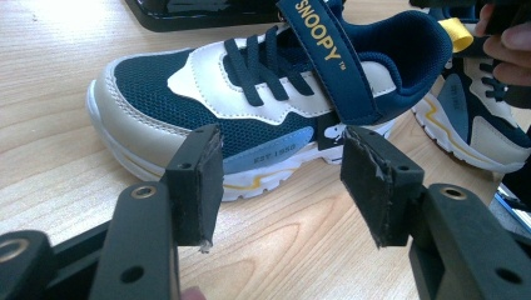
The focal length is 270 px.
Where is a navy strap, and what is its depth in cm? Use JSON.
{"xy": [311, 18], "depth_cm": 14.2}
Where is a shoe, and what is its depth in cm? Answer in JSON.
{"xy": [282, 84], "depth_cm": 14.4}
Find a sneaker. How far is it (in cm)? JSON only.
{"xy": [463, 114], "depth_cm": 27.2}
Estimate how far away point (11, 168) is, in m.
0.133
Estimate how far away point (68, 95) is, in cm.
16.3
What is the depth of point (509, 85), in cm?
22.9
